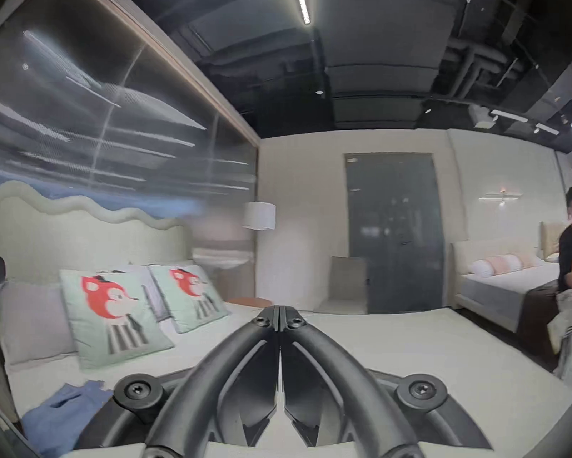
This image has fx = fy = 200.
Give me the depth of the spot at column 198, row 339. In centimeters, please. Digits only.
80
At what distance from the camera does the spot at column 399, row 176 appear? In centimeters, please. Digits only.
261
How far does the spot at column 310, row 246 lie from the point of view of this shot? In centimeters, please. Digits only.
287
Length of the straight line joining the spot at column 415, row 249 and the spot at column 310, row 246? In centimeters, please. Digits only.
152
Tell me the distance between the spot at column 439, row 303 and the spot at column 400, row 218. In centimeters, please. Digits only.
141
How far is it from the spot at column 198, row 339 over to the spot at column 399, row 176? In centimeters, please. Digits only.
304
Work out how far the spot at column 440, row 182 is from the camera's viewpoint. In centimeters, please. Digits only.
242
